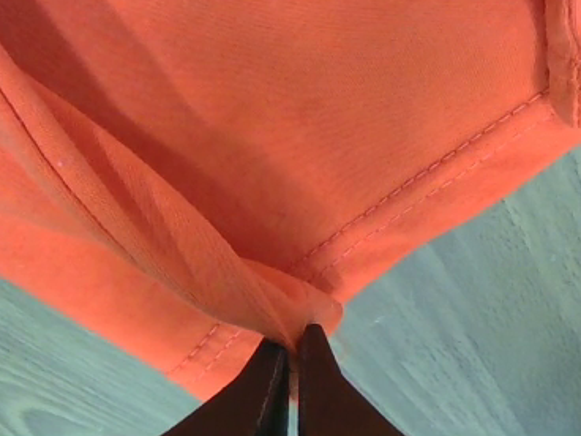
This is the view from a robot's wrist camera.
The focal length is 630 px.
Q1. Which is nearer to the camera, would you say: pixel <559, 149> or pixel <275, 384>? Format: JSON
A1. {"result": "pixel <275, 384>"}

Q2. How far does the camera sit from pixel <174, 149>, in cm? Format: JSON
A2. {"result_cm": 14.1}

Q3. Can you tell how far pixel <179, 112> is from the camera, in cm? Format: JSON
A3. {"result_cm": 13.7}

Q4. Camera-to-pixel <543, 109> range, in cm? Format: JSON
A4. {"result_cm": 14.3}

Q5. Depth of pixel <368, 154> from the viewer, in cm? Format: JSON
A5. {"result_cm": 14.7}

